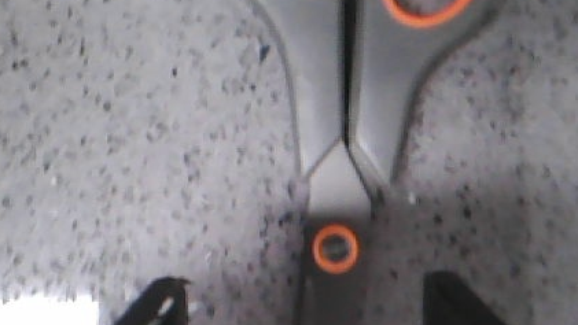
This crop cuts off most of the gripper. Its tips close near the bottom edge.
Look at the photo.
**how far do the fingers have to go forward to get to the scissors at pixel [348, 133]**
That'd be 2.0 in.

